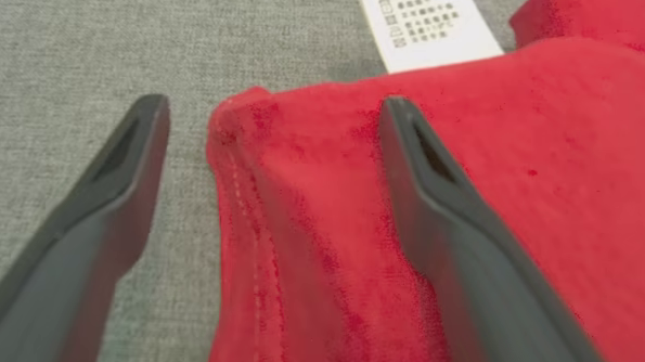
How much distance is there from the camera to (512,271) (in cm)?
7.5

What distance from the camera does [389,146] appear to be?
10.0cm

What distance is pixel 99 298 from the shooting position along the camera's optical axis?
0.241ft

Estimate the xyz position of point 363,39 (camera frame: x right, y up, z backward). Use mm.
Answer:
(13, 44, -163)

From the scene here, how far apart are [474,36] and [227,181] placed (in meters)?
0.07

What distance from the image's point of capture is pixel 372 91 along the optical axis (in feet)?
0.37

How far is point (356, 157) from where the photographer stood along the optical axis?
109mm

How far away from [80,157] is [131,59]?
0.115 feet

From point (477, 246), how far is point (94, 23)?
13.1 centimetres

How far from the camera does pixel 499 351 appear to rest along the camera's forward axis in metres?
0.07

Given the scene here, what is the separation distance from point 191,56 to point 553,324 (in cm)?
11.7

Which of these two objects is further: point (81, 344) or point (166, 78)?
point (166, 78)

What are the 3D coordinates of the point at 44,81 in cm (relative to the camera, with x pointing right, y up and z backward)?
(-7.9, 2.7, -14.0)

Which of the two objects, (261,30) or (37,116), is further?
(261,30)

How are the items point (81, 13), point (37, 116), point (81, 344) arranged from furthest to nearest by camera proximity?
point (81, 13)
point (37, 116)
point (81, 344)

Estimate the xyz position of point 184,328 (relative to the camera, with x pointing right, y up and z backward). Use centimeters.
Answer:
(-2.9, -3.1, -11.5)

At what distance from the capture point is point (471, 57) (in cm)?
11.9

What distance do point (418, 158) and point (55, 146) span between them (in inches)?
3.68

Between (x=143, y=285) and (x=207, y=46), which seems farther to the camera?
(x=207, y=46)

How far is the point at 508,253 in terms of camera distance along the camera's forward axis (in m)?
0.08

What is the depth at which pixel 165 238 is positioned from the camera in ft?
0.41

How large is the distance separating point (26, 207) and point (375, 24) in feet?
0.31

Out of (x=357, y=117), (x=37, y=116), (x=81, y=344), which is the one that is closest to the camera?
(x=81, y=344)
